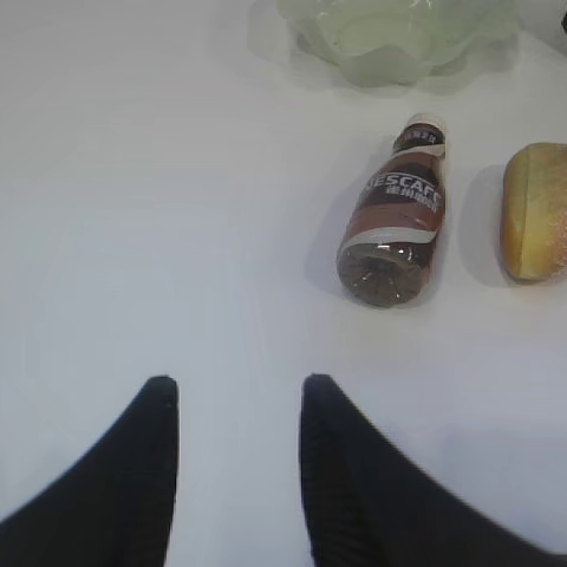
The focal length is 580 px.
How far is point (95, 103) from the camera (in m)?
0.535
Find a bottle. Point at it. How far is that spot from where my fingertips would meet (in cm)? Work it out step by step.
Where the fingertips would meet: pixel (239, 417), depth ~ 12.0 cm
Bottle: pixel (386, 251), depth ~ 34.9 cm
Ahead = object depth - fingertip depth = 34.9 - 12.0 = 22.9 cm
Right of the fingertips ~ 9.3 cm
Down from the fingertips ~ -4.0 cm
Straight-line distance = sqrt(ahead**2 + right**2 + down**2) = sqrt(22.9**2 + 9.3**2 + (-4.0)**2) = 25.0 cm
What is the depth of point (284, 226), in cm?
43.8
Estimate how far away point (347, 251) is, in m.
0.363
